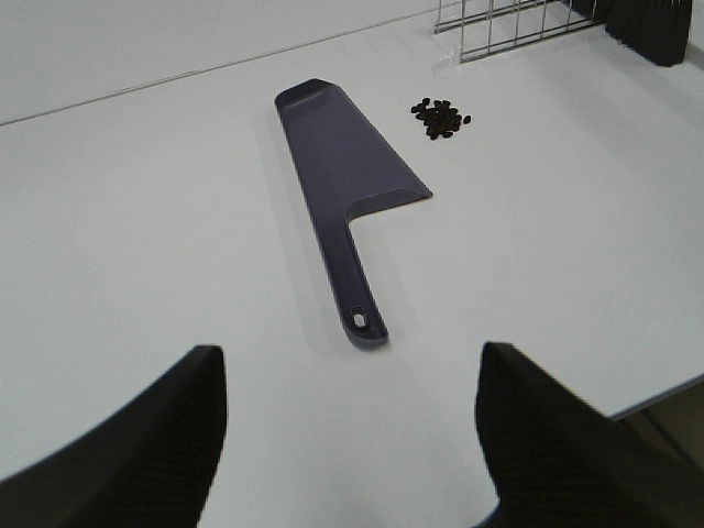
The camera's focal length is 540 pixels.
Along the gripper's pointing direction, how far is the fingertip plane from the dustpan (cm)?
42.2 cm
